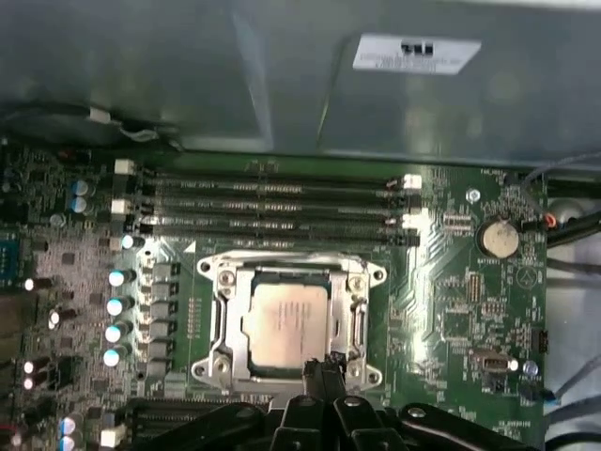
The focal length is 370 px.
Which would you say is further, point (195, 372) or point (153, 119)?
point (195, 372)

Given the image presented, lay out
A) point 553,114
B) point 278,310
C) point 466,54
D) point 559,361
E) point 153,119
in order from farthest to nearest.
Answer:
1. point 559,361
2. point 278,310
3. point 153,119
4. point 553,114
5. point 466,54

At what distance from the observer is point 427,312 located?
207 millimetres

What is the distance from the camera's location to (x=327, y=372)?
0.146 m

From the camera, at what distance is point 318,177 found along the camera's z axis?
206mm

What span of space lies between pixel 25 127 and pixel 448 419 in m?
0.197

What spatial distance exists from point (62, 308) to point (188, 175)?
0.327 feet

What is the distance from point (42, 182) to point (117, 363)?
0.353 ft

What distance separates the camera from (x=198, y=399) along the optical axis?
201 millimetres

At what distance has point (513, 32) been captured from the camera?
0.281 feet

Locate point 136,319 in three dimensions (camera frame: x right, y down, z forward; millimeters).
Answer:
(-89, 49, 202)

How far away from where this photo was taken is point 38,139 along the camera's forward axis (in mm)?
174

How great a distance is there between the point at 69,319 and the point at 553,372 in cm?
28.1

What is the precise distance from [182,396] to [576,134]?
227 millimetres

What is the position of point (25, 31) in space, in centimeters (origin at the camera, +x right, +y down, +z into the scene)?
(-7.4, -5.4, 10.0)

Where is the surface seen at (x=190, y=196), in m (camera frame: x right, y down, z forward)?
(-0.060, -0.019, 0.204)

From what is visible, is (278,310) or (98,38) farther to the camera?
(278,310)

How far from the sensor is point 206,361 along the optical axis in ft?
0.657

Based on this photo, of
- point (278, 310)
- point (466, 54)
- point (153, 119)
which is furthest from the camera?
point (278, 310)

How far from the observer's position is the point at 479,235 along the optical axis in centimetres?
20.7

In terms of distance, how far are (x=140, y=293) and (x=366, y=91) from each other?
157 mm

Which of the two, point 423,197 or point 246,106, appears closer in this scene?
point 246,106

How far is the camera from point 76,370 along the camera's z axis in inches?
7.88
